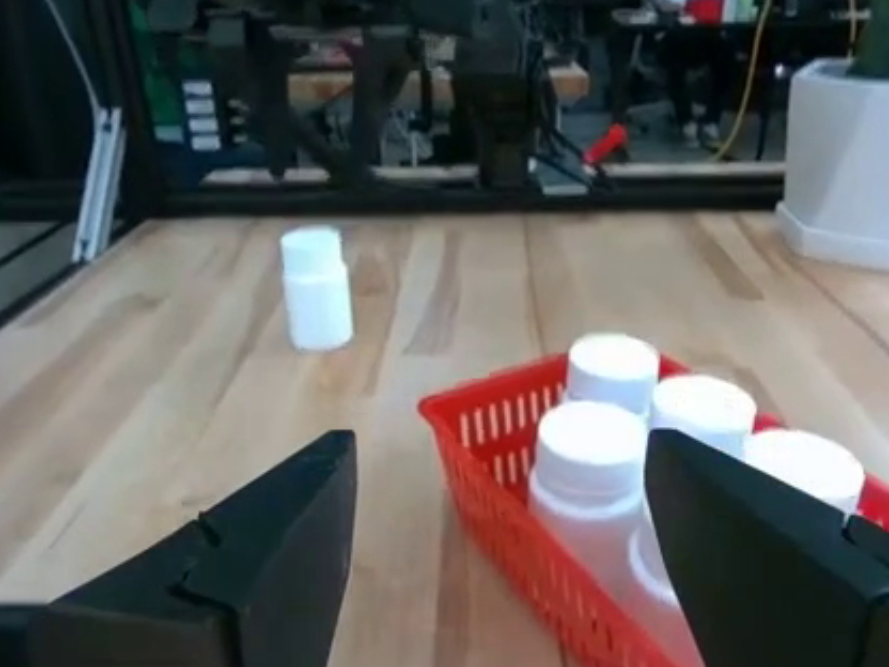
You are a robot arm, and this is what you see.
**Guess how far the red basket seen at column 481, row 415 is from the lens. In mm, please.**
294 millimetres

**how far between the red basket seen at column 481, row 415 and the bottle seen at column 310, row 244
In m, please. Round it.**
0.18 metres

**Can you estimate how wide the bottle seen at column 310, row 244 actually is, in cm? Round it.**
4 centimetres

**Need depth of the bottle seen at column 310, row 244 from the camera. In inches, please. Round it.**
16 inches

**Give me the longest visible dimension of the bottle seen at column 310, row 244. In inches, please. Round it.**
3 inches

